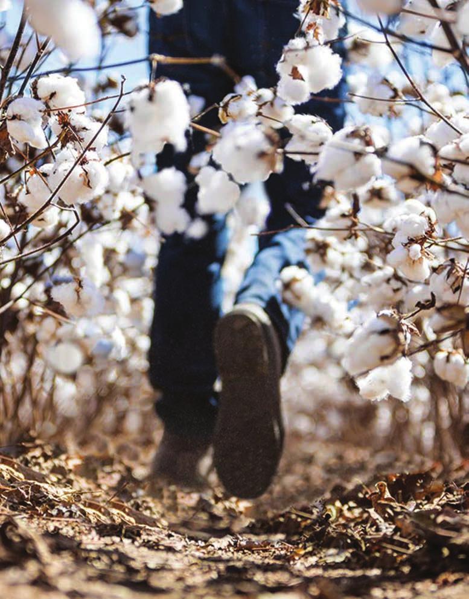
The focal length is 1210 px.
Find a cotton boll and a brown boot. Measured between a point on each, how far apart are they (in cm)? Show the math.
Cotton boll: at (411, 239), depth: about 143.1 cm
Brown boot: at (248, 401), depth: about 171.4 cm
Difference in the image plane: about 28.7 cm
Depth difference = 171.4 - 143.1 = 28.3 cm
Distance = sqrt(difference in the image plane^2 + depth difference^2) = sqrt(28.7^2 + 28.3^2) = 40.3 cm
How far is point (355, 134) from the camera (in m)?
1.297
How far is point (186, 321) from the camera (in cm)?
193.4
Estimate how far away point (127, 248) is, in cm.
244.3
